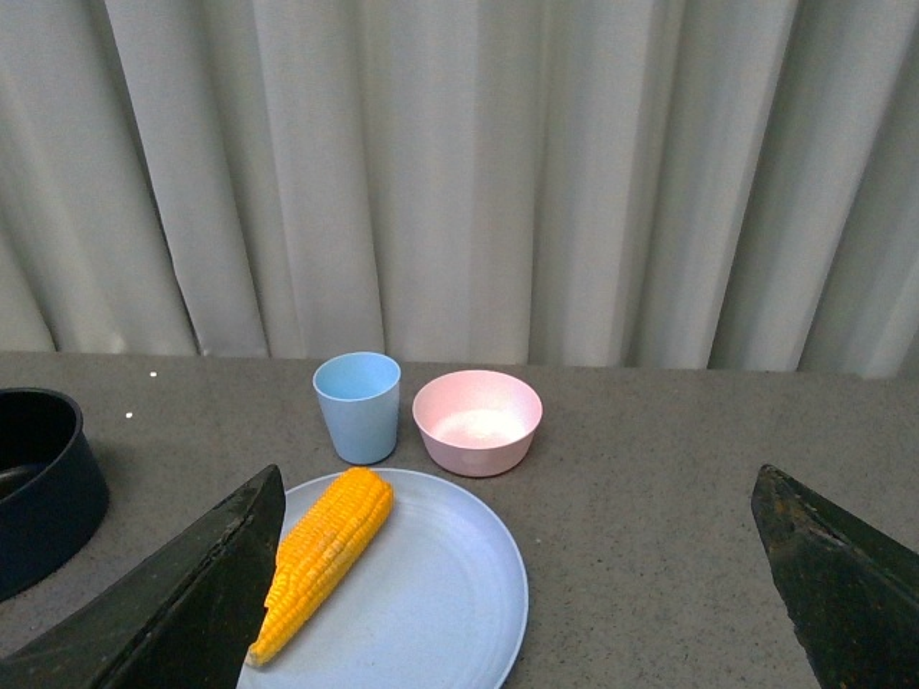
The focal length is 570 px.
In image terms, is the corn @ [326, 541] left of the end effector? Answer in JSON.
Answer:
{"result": true}
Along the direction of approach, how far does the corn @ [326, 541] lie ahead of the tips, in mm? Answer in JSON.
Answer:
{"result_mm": 193}
